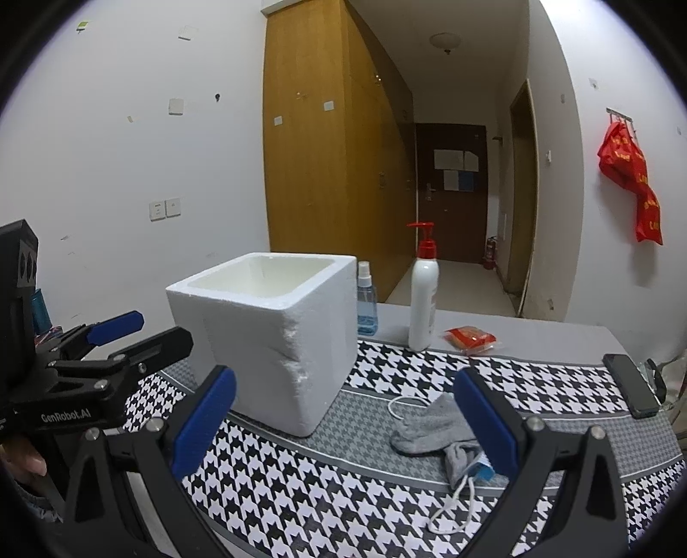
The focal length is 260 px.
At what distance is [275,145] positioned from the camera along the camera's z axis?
4.768ft

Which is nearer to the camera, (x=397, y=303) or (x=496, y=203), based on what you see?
(x=397, y=303)

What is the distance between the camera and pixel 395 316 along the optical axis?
52.5 cm

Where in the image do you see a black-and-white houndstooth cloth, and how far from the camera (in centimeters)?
(343, 493), 19.1 centimeters

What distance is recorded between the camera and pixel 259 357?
225 millimetres

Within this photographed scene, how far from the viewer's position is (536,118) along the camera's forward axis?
47.90 inches

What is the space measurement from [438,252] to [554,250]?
2519 mm

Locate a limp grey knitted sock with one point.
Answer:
(434, 424)

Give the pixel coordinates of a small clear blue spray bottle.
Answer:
(366, 307)

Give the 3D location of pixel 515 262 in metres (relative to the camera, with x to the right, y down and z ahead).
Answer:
(1.803, -0.309, 2.344)

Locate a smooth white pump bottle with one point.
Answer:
[423,300]

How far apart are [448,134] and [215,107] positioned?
3.178 metres

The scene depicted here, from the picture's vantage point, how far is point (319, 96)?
4.035ft

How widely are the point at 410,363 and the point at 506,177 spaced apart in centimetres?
316.1

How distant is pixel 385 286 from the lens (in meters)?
2.387

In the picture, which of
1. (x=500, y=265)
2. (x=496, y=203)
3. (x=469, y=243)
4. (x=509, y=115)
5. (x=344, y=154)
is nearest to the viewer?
(x=344, y=154)

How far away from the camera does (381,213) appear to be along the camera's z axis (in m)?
2.029

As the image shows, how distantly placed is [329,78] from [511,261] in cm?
239.9

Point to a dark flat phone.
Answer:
(631,384)

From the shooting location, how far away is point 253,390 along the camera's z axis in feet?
0.819

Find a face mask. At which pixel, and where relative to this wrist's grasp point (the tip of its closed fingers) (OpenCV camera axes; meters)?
(477, 465), offset (0.109, 0.106, 0.032)

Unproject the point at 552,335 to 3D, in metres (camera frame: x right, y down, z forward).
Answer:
(0.410, 0.086, 0.392)

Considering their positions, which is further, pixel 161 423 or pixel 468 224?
pixel 468 224
